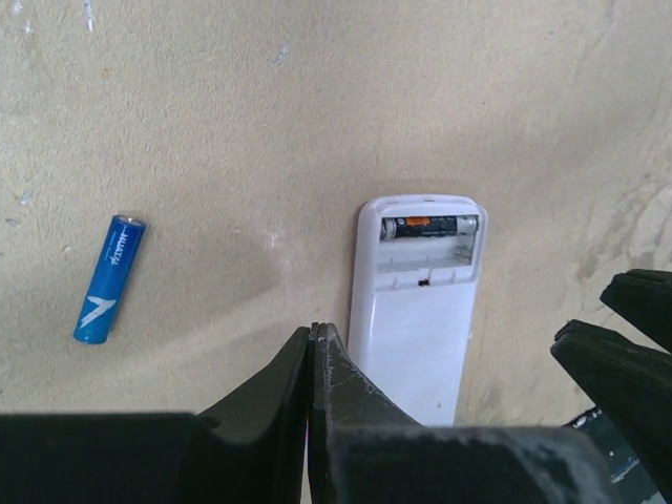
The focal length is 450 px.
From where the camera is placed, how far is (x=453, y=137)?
18.3 centimetres

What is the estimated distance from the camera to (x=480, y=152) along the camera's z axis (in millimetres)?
191

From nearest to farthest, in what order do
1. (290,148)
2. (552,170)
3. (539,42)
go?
(290,148) < (539,42) < (552,170)

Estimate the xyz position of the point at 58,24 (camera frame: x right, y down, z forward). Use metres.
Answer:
(-0.077, -0.063, 0.125)

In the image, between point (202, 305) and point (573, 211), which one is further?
point (573, 211)

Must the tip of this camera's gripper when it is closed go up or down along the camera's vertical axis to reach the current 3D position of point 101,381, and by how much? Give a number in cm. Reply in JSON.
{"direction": "down", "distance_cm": 2.0}

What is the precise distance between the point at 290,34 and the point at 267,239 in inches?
2.77

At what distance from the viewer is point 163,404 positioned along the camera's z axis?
0.17m

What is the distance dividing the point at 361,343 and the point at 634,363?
0.320 ft

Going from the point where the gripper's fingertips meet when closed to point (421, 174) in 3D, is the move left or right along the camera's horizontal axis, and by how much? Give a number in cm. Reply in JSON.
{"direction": "right", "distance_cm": 4.1}

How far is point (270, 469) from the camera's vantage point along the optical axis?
5.7cm

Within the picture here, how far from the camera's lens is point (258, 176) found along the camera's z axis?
0.520ft

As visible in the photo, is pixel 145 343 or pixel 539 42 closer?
pixel 145 343

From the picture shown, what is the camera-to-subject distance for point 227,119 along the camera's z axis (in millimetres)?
149

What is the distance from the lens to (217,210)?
0.514 feet

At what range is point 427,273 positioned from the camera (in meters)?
0.18

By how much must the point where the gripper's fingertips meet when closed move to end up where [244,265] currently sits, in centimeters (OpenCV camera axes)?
(-2.7, -2.1, 1.8)

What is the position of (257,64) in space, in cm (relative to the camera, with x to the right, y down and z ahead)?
(-2.5, -6.1, 14.7)

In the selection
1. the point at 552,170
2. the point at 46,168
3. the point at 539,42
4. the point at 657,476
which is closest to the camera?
the point at 657,476

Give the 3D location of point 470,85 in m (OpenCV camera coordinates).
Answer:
(0.054, -0.066, 0.180)

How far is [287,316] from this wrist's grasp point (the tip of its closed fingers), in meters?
0.03

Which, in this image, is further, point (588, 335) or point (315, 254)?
point (315, 254)

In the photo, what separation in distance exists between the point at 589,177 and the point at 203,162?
183 millimetres

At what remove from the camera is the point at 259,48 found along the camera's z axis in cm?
14.6

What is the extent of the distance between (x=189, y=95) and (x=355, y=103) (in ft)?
0.19

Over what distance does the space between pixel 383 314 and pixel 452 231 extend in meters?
0.04

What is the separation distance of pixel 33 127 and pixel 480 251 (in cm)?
16.0
